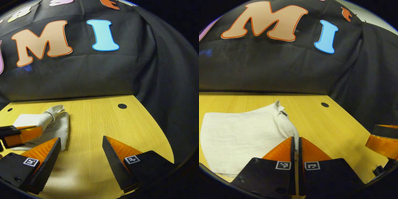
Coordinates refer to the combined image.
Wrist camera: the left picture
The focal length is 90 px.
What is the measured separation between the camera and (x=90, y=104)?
0.549 metres

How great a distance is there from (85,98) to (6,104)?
2.477ft

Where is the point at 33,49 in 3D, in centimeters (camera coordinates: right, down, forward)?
(-35.2, -34.0, 32.6)

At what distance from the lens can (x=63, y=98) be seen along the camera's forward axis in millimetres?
600

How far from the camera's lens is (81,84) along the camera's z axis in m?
0.535

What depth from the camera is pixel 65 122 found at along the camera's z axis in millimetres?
350

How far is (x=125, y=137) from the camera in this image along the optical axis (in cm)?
32.0

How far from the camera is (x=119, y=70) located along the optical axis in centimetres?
52.2

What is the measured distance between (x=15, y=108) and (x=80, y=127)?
0.562 m

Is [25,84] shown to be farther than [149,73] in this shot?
No

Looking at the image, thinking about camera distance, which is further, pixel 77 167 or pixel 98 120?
pixel 98 120

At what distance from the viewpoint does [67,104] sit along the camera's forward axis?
0.544 m

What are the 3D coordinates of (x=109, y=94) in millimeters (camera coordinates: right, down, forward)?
(67, -40, 614)

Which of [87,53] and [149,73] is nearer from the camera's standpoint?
[87,53]

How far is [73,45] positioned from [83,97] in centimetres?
40.0

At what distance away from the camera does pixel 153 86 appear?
2.065 ft

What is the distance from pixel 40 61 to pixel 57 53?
0.390ft
